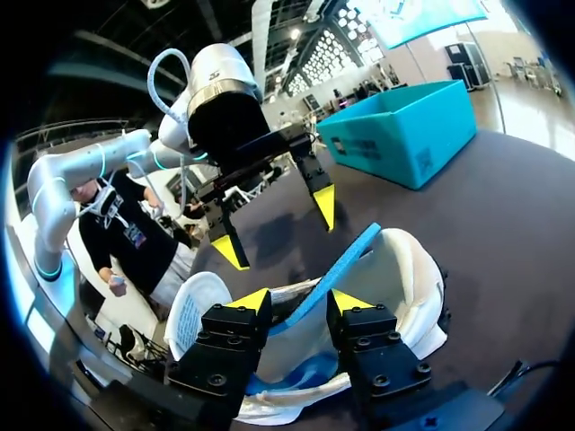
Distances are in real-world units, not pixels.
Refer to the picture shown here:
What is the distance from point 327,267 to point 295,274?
60 millimetres

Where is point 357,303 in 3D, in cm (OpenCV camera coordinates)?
(3.1, 4.5, 9.2)

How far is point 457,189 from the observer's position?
0.225m

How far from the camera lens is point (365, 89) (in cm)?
483.7

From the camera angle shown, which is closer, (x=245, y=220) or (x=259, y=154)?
(x=259, y=154)

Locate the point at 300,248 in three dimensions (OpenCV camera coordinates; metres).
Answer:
(0.001, 0.051, 0.351)

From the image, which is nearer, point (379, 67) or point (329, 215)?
point (329, 215)

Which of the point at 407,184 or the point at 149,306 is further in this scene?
the point at 149,306

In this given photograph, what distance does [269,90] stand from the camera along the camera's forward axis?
564.8 cm

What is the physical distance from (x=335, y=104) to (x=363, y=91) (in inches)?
43.41

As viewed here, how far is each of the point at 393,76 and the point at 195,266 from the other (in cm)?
621.4

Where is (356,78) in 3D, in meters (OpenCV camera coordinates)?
(1.845, -4.677, 4.717)

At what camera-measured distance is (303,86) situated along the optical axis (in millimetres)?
5499

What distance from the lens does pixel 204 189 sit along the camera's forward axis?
182 millimetres

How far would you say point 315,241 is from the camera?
1.124 ft

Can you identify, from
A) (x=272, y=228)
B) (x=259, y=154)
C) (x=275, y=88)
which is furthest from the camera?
(x=275, y=88)

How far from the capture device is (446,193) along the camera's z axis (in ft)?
0.777

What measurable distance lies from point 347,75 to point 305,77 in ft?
4.936

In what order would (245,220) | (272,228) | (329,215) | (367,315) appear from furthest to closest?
1. (245,220)
2. (272,228)
3. (329,215)
4. (367,315)

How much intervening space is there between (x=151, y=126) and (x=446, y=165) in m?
6.894

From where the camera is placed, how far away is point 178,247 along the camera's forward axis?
2.890ft

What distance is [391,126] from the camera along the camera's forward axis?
0.788 feet

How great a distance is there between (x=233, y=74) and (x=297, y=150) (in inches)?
5.54
